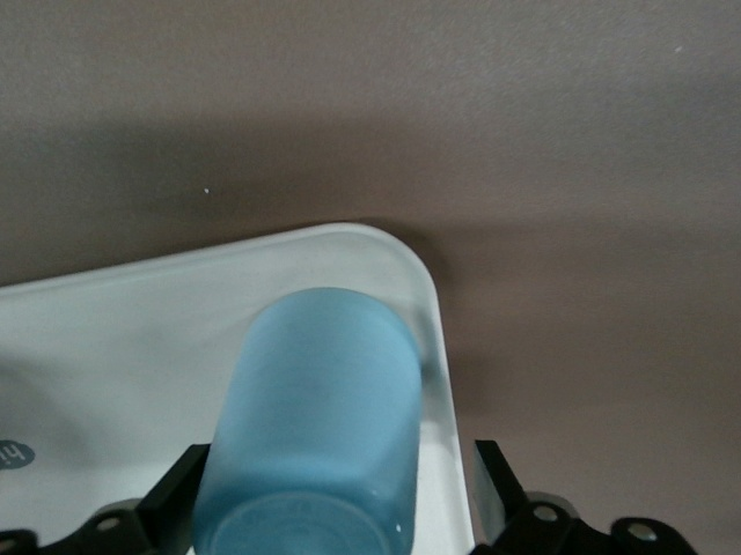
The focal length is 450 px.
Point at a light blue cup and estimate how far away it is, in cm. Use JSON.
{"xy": [309, 474], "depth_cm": 10.5}
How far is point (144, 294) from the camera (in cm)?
17.4
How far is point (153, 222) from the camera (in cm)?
16.5
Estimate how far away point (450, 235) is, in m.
0.169
